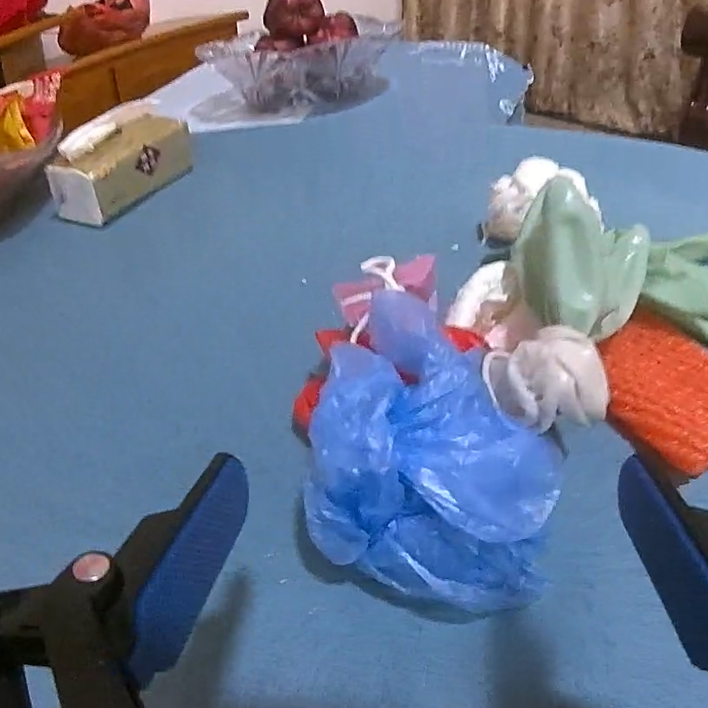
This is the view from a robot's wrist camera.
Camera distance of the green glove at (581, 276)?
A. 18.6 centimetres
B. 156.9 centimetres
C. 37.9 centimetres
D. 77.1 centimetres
A
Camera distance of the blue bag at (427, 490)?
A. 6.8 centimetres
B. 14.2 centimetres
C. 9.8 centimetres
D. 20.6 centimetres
B
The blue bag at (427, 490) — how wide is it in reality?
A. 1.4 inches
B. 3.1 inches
B
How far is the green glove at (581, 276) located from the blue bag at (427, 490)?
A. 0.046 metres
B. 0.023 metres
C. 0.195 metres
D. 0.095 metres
D
